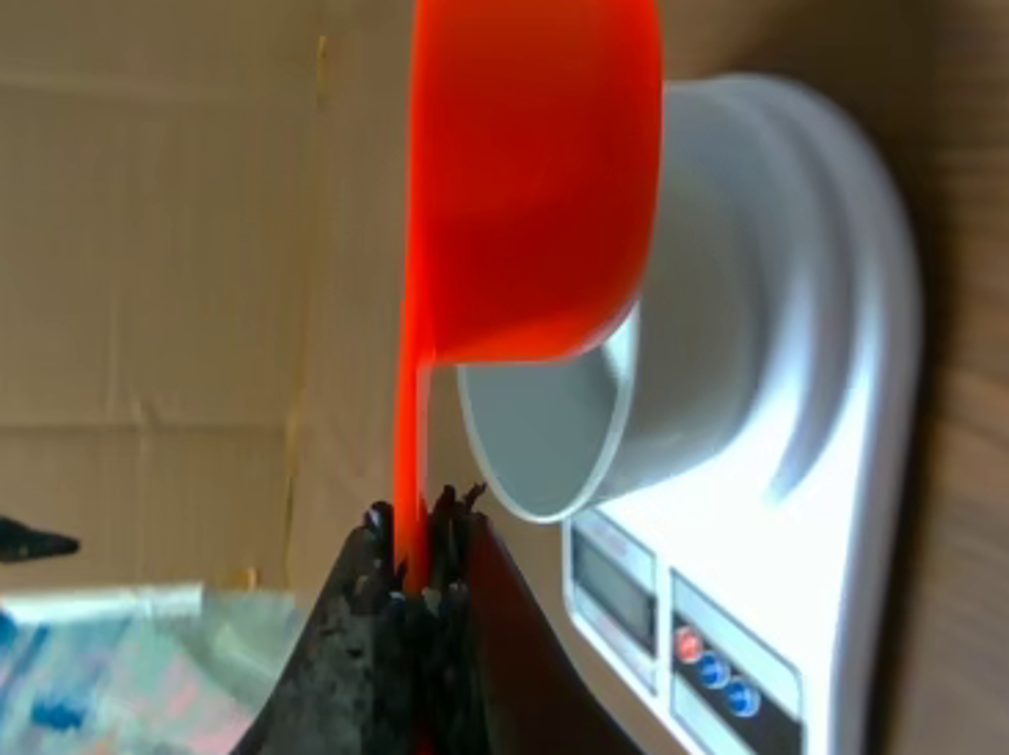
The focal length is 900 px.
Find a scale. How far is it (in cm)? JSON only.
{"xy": [701, 442], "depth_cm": 23.5}
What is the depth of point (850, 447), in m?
0.23
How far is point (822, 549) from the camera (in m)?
0.23
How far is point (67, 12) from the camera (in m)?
0.97
